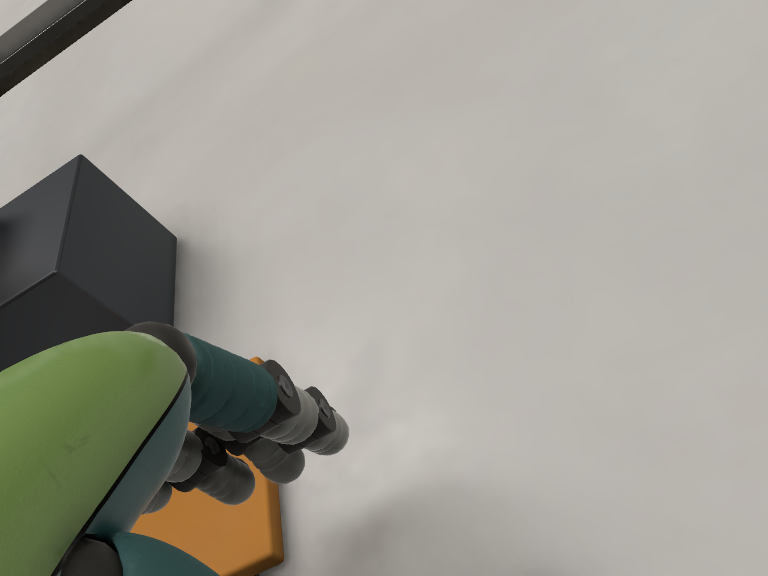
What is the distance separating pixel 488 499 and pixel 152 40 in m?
0.609

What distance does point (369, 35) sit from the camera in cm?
48.5

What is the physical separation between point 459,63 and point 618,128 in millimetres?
124

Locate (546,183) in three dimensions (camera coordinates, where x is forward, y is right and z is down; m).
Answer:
(0.323, 0.072, -0.047)

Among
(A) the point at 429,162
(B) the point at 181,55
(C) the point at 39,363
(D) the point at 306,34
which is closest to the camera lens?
(C) the point at 39,363

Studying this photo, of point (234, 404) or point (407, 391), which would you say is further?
point (407, 391)

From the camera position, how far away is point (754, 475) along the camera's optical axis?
212mm

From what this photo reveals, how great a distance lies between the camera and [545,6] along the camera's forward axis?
0.401 m

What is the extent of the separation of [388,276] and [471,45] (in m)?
0.161

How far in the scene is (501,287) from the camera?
0.990 feet

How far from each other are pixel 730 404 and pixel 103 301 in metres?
0.281

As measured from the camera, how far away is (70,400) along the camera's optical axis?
10.4 cm

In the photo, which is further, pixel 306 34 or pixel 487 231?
pixel 306 34

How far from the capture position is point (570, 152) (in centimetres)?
32.6

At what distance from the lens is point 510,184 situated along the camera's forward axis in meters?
0.334

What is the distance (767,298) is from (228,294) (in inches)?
10.41

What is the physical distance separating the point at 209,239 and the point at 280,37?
0.201 metres

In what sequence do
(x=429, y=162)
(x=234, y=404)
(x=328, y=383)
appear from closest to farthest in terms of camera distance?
(x=234, y=404)
(x=328, y=383)
(x=429, y=162)

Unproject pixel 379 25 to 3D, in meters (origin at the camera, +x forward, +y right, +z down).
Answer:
(0.486, -0.003, -0.176)

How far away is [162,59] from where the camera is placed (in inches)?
25.96

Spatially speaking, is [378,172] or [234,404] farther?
[378,172]

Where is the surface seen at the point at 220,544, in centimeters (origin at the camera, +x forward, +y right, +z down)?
(28.6, -6.5, 10.1)

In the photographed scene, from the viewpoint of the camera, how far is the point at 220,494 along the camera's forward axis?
216 millimetres
